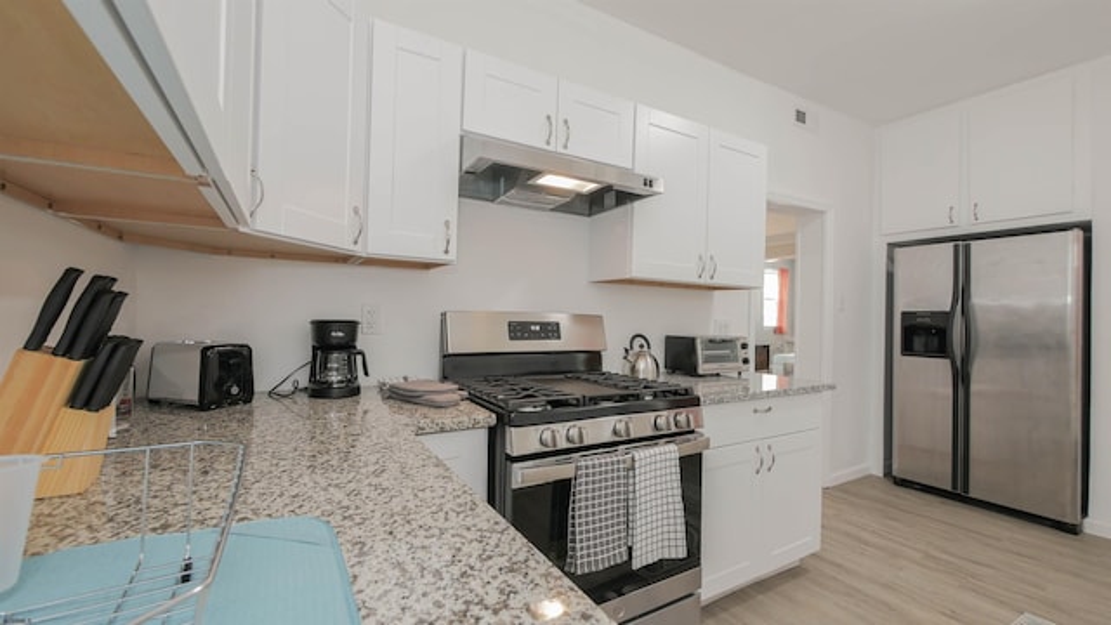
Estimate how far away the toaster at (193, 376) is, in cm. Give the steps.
Edge pixels: (148, 373), (254, 378)
Physical size ~ 32.3 cm
Apparent size = sqrt((254 - 148)**2 + (378 - 373)**2) = 106 px
Focal length ~ 470 px
Distance from the camera = focal length * physical size / apparent size = 470 * 32.3 / 106 = 143.2 cm
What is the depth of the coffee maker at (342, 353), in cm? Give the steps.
Edge pixels: (338, 319), (338, 398)
Physical size ~ 28.5 cm
Apparent size = 398 - 319 = 79 px
Distance from the camera = focal length * physical size / apparent size = 470 * 28.5 / 79 = 169.6 cm
